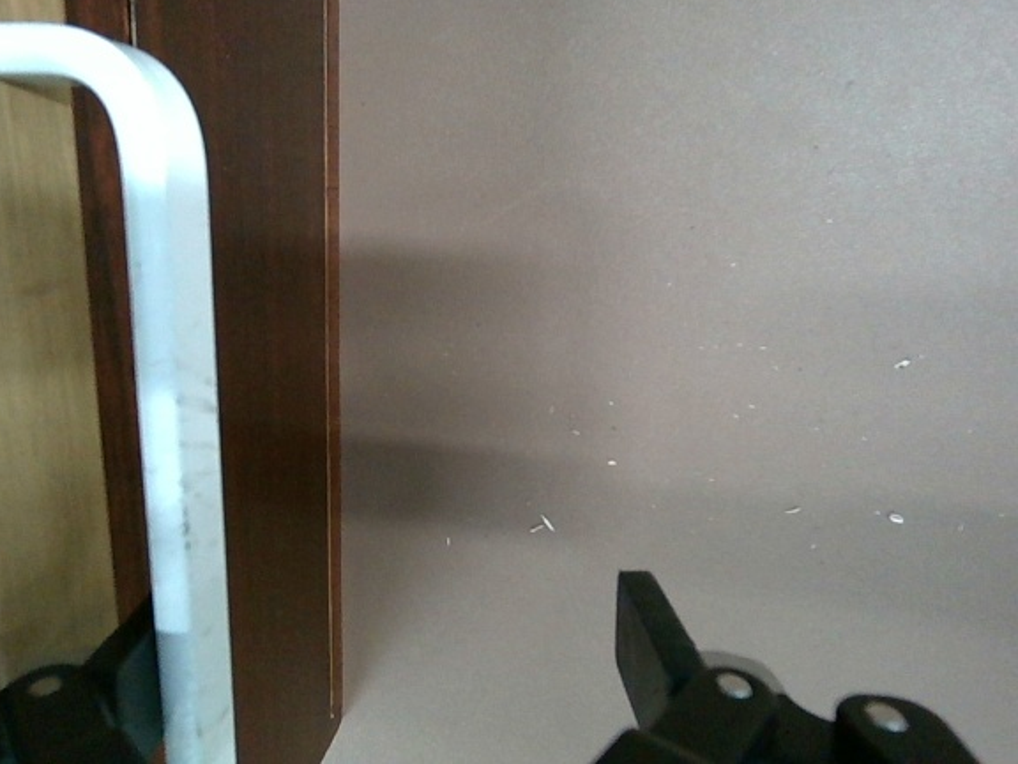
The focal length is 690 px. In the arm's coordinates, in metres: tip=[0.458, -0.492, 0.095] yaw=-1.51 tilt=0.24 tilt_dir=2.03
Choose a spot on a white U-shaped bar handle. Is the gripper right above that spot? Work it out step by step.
White U-shaped bar handle: pixel (147, 105)
Spot straight below the gripper: (491, 460)
Error right in the picture ≈ -0.025 m
Error up in the picture ≈ 0.109 m
Picture right, in the arm's axes = (cos(yaw), sin(yaw)) = (cos(-1.51), sin(-1.51)) = (0.061, -0.998)
Picture up, in the arm's axes = (-sin(yaw), cos(yaw)) = (0.998, 0.061)
Move = error right · picture right + error up · picture up = -0.025 · (0.061, -0.998) + 0.109 · (0.998, 0.061) = (0.107, 0.032) m
New position = tip + move = (0.458, -0.492) + (0.107, 0.032) = (0.565, -0.460) m
Length of the move = √(0.107² + 0.032²) = 0.112 m
Lined up (within 0.02 m)? 0.112 ≥ 0.02, so no
